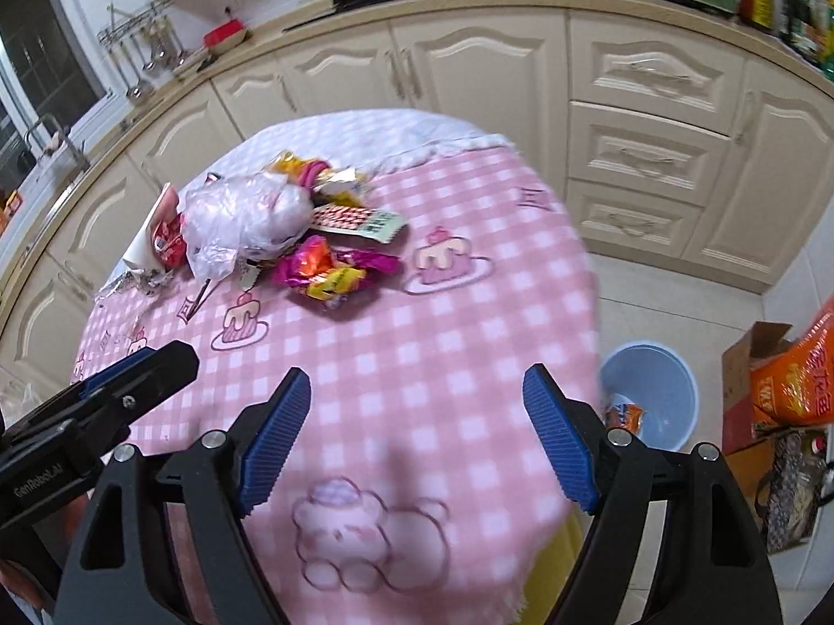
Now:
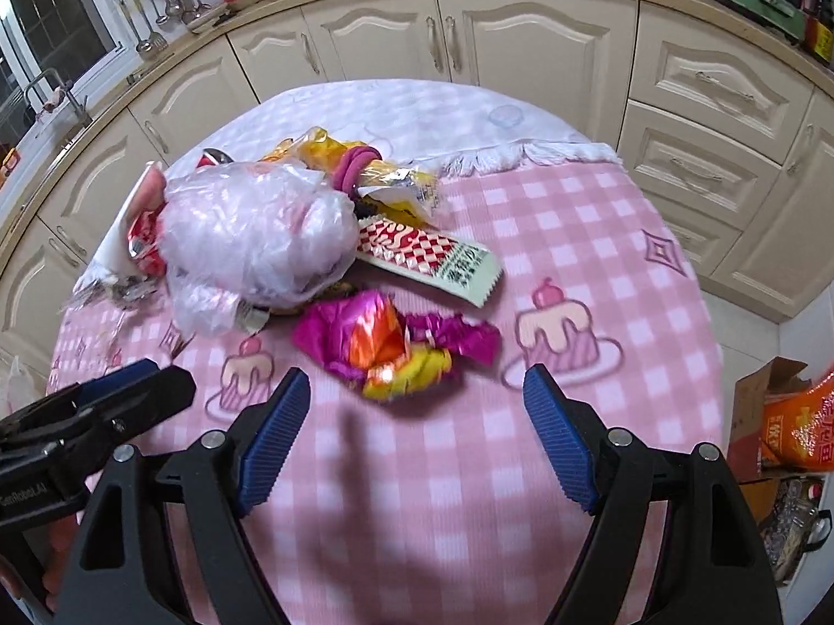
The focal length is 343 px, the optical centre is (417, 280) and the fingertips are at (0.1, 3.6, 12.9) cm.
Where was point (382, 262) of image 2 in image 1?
[326, 228]
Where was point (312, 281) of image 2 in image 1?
[282, 238]
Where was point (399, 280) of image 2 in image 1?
[336, 235]
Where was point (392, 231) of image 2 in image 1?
[335, 210]
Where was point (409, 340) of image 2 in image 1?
[335, 259]
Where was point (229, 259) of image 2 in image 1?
[230, 229]
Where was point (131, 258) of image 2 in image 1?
[155, 252]
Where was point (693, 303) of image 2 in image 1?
[556, 228]
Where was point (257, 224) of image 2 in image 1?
[248, 207]
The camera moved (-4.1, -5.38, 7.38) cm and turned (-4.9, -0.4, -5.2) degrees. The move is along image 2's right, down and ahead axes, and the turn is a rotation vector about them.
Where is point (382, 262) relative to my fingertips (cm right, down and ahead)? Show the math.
In image 1: (326, 228)
Lens distortion: small
With the camera's turn undone = (326, 228) rotated by (4.9, 0.4, 5.2) degrees = (333, 190)
Disparity in y = 190 - 262 = -72 px
Pixels from centre = 190 - 280 = -90 px
Depth = (focal length * move down - pixels from centre * move ahead) / disparity = (343 * (-5.38) - (-90) * 7.38) / (-72) = (-1845.34 - (-664.2)) / (-72) = -1181.14 / (-72) = 16.4 cm
Right of the camera = (x - centre x) * depth / focal length = (382 - 417) * 16.4 / 343 = -1.7 cm
Down from the camera = (y - centre y) * depth / focal length = (262 - 280) * 16.4 / 343 = -0.9 cm
From the fingertips = (right, down, depth) - fingertips = (-1.7, -0.9, 16.4) - (0.1, 3.6, 12.9) = (-1.8, -4.5, 3.5) cm
If I closed now, would that point be between the fingertips? no
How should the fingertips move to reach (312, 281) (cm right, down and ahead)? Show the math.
In image 1: (282, 238)
Lens distortion: small
With the camera's turn undone = (282, 238) rotated by (4.9, 0.4, 5.2) degrees = (288, 196)
Disparity in y = 196 - 281 = -85 px
Pixels from centre = 196 - 280 = -84 px
Depth = (focal length * move down - pixels from centre * move ahead) / disparity = (343 * (-5.38) - (-84) * 7.38) / (-85) = (-1845.34 - (-619.92)) / (-85) = -1225.42 / (-85) = 14.4 cm
Right of the camera: about -4.6 cm
Down from the camera: about 0.0 cm
From the fingertips = (right, down, depth) - fingertips = (-4.6, 0.0, 14.4) - (0.1, 3.6, 12.9) = (-4.7, -3.6, 1.5) cm
If I closed now, would that point be between the fingertips? no
